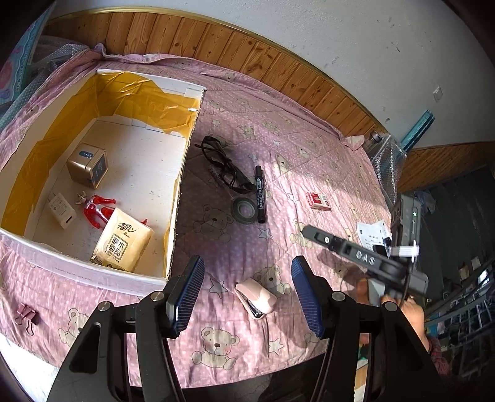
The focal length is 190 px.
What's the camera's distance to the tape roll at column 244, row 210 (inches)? ~12.1 in.
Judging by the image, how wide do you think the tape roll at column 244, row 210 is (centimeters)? ~4.4 cm.
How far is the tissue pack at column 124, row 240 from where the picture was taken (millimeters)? ~168 mm.
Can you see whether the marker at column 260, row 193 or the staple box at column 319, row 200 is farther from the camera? The staple box.
